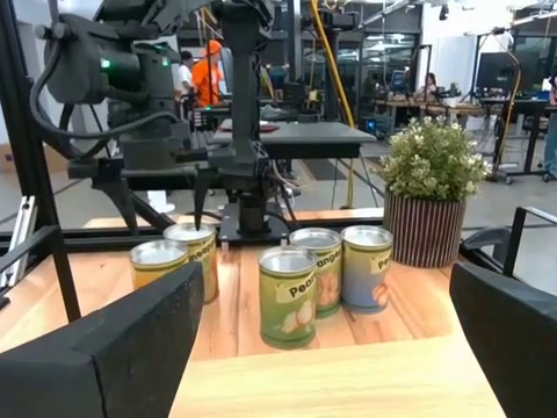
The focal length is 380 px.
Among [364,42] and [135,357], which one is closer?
[135,357]

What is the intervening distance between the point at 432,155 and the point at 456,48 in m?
4.536

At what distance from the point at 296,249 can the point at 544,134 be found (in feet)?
14.542

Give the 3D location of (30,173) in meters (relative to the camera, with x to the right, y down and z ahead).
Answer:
(-0.407, -0.058, 0.637)

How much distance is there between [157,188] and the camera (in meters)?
1.036

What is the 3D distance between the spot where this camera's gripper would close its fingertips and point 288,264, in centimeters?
30.8

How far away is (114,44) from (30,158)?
1.197 ft

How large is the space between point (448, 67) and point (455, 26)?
45.6 centimetres

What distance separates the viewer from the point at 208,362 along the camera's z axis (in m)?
0.346

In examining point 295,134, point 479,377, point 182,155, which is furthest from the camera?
point 295,134

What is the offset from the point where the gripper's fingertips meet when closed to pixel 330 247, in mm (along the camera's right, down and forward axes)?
(47, 27, 347)

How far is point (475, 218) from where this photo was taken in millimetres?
2716

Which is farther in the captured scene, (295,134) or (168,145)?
(295,134)

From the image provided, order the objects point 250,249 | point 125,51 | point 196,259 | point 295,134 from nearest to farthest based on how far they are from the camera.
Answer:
point 125,51 < point 196,259 < point 250,249 < point 295,134

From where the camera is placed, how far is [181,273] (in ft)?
0.319

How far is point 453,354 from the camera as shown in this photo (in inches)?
13.77

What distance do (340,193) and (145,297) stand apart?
311.3 cm

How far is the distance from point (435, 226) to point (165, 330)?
0.554 metres

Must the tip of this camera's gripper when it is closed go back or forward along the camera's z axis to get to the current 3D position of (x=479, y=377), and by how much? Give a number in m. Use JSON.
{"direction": "forward", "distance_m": 0.210}

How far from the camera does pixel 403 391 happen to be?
30.7cm

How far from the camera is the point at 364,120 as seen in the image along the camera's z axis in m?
4.382

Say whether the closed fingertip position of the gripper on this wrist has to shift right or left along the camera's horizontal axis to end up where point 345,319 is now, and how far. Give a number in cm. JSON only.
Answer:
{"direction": "right", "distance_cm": 7.0}

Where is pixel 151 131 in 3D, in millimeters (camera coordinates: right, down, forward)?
(-132, -80, 399)

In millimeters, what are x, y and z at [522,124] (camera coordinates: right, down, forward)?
(2549, -878, 3784)

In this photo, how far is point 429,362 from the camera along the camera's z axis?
340mm

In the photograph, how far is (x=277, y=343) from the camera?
42.6 cm

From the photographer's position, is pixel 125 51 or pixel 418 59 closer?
pixel 125 51
